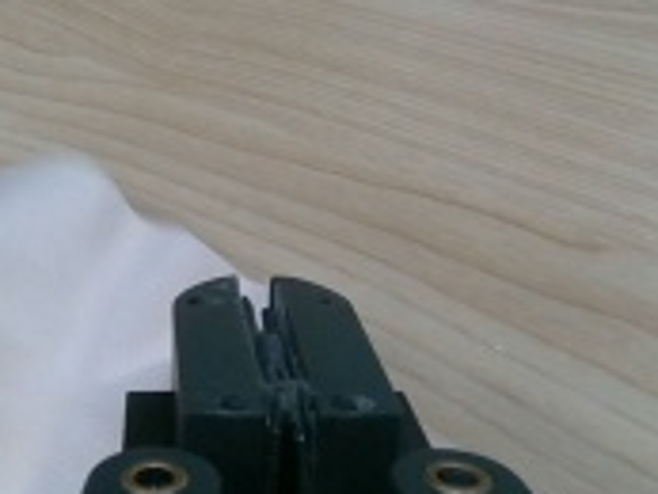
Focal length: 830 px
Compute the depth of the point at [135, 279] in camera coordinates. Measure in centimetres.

16.9

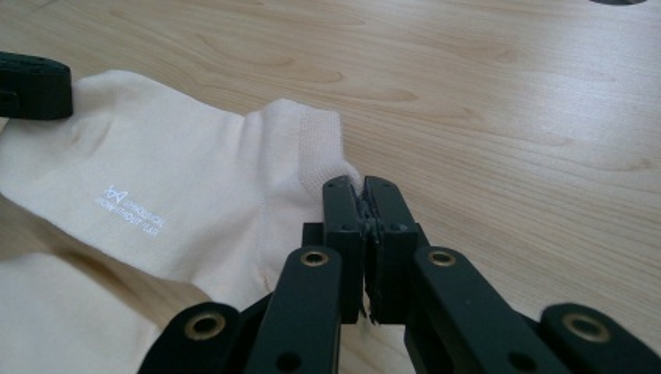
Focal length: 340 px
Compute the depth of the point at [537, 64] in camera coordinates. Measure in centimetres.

20.8

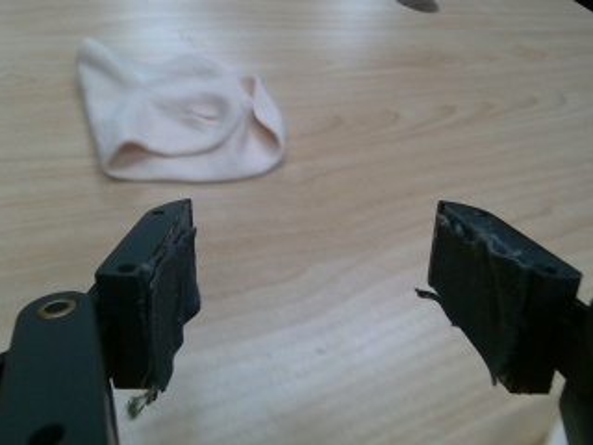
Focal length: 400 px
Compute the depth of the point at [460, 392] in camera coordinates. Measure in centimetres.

15.6

